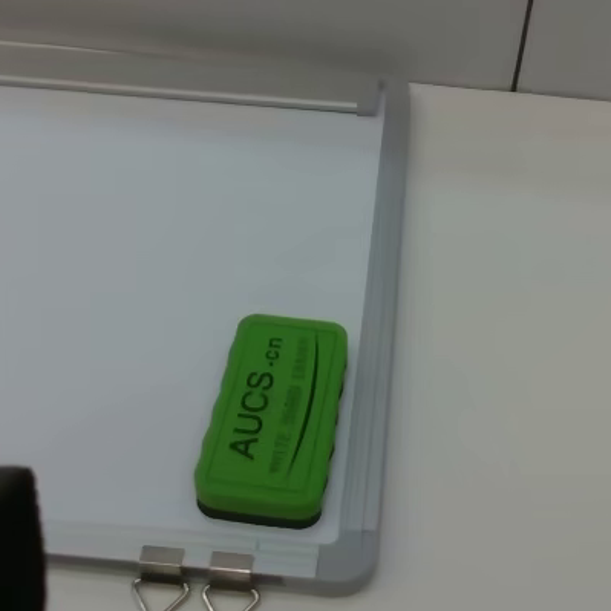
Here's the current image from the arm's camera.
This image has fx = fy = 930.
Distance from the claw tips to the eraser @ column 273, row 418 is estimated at 332 millimetres.
